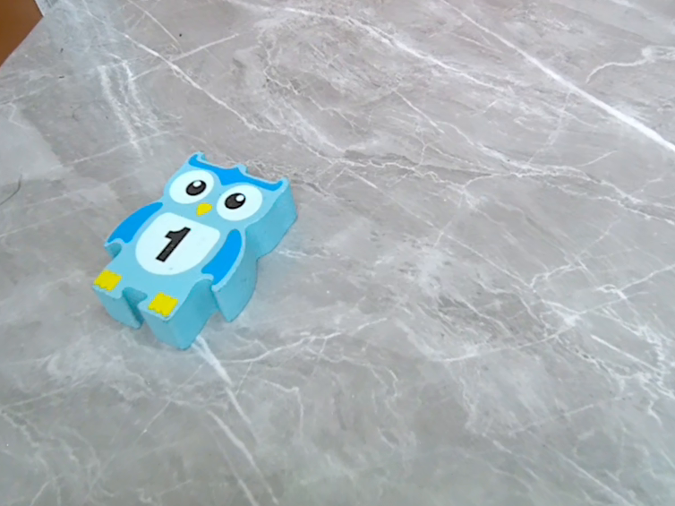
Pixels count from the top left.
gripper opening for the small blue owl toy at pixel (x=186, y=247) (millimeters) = 54
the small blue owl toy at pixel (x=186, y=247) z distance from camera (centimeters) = 21
